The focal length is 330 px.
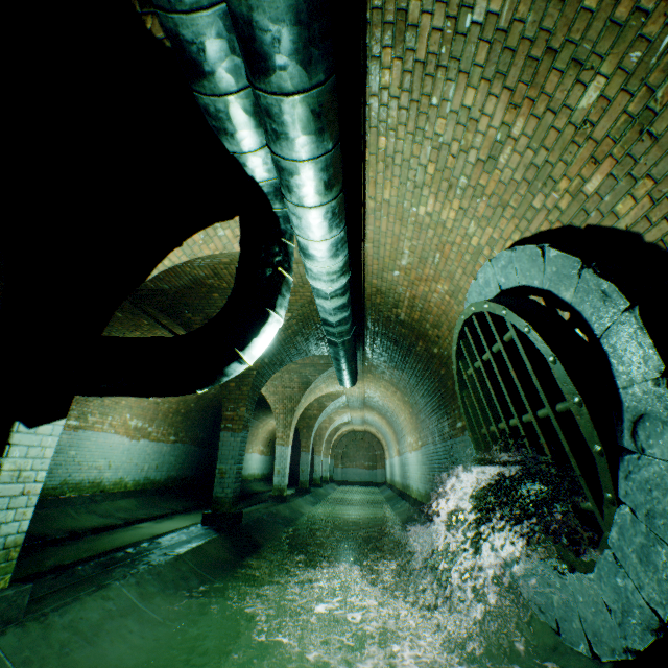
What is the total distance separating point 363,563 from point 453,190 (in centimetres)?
648

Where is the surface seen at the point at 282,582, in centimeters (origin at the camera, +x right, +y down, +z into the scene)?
(-78, 377, 506)

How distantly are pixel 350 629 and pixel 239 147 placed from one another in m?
5.05

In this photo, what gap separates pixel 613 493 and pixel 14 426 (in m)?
4.27

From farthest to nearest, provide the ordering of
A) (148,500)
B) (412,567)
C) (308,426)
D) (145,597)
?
(308,426)
(148,500)
(412,567)
(145,597)

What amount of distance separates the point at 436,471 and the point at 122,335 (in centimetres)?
895

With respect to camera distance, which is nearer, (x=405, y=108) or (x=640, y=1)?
(x=640, y=1)

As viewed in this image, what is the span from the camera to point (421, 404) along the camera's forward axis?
981cm

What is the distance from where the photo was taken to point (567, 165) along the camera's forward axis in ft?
8.17

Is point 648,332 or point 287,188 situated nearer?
point 648,332

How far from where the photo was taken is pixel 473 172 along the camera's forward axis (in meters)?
3.23

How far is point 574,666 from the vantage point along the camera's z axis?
2.40 metres

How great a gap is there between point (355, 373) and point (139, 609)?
6.53 m

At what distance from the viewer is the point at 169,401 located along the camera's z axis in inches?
501

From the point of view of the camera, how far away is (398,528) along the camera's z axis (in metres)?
9.05

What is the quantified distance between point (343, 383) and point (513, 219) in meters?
7.04

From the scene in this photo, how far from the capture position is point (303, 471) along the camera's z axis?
643 inches

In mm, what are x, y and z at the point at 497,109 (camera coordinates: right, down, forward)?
(1300, -1790, 2658)

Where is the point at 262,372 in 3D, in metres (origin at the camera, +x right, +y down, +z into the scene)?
(-1.70, 0.91, 7.94)

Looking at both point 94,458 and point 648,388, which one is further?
point 94,458

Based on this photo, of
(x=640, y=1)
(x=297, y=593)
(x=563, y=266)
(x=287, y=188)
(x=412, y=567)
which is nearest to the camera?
(x=640, y=1)

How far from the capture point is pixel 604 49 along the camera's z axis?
1949 mm

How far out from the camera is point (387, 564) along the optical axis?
19.1ft
